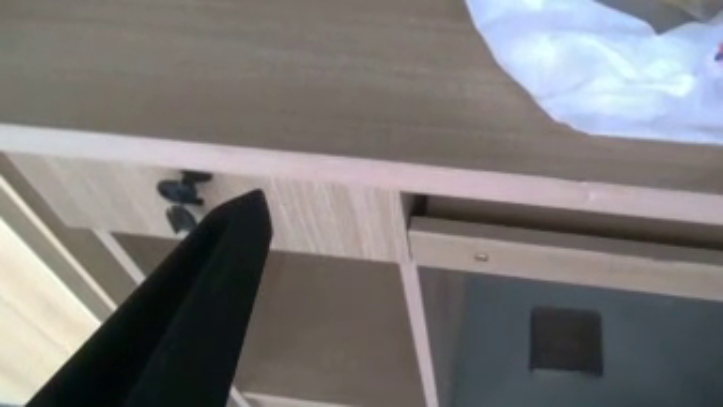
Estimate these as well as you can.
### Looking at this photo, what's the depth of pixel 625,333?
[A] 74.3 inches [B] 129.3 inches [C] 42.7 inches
C

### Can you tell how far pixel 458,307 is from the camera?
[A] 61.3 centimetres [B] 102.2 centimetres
B

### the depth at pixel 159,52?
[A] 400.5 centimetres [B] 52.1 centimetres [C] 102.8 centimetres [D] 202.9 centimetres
B

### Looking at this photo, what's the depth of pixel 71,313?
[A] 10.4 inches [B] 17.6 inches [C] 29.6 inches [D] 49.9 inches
C

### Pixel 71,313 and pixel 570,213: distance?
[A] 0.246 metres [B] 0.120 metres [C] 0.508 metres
C

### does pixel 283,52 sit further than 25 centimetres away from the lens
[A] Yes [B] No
A

